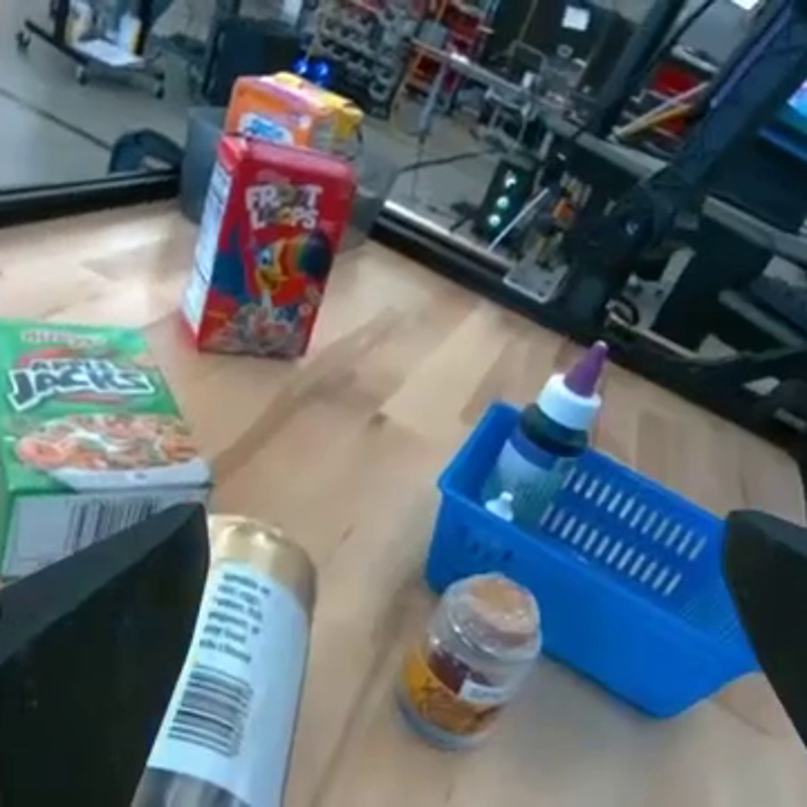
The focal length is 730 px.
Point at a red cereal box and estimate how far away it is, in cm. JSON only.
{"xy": [267, 247], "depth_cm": 48.2}
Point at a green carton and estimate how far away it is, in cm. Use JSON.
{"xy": [84, 438], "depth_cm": 31.2}
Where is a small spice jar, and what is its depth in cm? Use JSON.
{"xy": [465, 651], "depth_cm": 29.0}
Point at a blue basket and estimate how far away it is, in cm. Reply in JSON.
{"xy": [622, 561], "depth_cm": 45.6}
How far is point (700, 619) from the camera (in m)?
0.413
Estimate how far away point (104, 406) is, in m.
0.336
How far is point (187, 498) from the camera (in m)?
0.315
